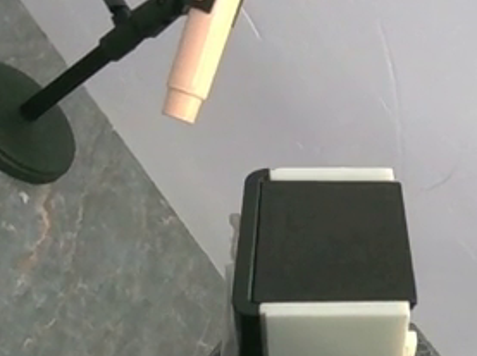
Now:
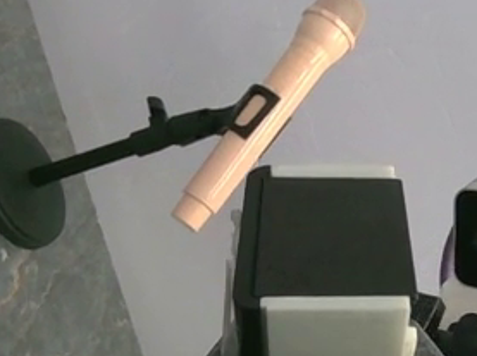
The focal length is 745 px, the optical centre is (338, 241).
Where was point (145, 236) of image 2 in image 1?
[165, 128]
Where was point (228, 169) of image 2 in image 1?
[202, 54]
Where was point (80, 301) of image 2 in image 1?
[118, 215]
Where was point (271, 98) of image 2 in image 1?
out of view
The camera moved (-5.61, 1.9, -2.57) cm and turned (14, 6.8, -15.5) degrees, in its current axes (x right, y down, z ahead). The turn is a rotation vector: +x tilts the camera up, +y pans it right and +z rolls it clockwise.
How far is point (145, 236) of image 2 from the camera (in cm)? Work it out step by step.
In image 1: (165, 128)
Lens distortion: small
Without the rotation = (165, 128) rotated by (-14, -6.8, 15.5) degrees = (86, 253)
Disparity in x = 86 - 145 = -59 px
Pixels from centre = 86 - 338 = -252 px
Depth = (focal length * move right - pixels from centre * move ahead) / disparity = (745 * (-5.61) - (-252) * (-2.57)) / (-59) = (-4179.45 - 647.64) / (-59) = -4827.09 / (-59) = 81.8 cm
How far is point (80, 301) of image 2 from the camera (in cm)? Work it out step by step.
In image 1: (118, 215)
Lens distortion: small
Without the rotation = (118, 215) rotated by (-14, -6.8, 15.5) degrees = (6, 326)
Disparity in x = 6 - 80 = -74 px
Pixels from centre = 6 - 338 = -332 px
Depth = (focal length * move right - pixels from centre * move ahead) / disparity = (745 * (-5.61) - (-332) * (-2.57)) / (-74) = (-4179.45 - 853.24) / (-74) = -5032.69 / (-74) = 68.0 cm
